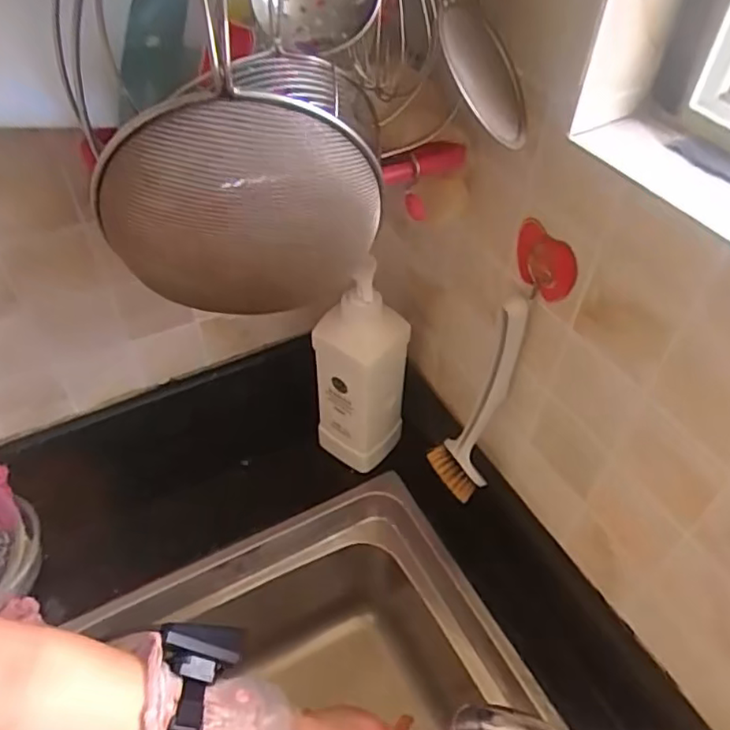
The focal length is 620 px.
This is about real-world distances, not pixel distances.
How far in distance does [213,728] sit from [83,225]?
1.392 ft

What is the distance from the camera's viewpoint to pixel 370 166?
0.38m

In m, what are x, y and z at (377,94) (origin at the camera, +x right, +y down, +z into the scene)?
(0.008, -0.172, 0.397)

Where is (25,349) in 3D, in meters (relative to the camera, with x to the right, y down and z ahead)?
(-0.332, -0.015, 0.612)

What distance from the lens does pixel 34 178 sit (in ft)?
1.60

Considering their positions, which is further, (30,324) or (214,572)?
(214,572)

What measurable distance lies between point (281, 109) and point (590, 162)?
0.20 meters

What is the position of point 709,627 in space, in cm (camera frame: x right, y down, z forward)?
(25.0, 19.1, 45.3)

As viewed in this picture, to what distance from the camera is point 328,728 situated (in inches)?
21.56

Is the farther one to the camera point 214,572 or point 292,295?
point 214,572

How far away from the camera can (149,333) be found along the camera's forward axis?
0.66 m

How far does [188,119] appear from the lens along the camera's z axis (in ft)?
1.06

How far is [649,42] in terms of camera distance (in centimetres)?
40.0

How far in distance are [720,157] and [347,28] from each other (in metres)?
0.23

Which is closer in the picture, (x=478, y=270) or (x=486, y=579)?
(x=478, y=270)

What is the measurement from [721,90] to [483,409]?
0.30 m

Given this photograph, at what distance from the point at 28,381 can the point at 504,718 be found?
0.54 metres

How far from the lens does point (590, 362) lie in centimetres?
47.2

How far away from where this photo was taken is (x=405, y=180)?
18.40 inches

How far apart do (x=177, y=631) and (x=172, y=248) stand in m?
0.30

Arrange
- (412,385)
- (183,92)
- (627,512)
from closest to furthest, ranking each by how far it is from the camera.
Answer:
(183,92) < (627,512) < (412,385)

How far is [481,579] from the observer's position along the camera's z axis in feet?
2.33

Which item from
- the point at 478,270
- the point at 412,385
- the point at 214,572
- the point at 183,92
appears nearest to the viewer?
the point at 183,92
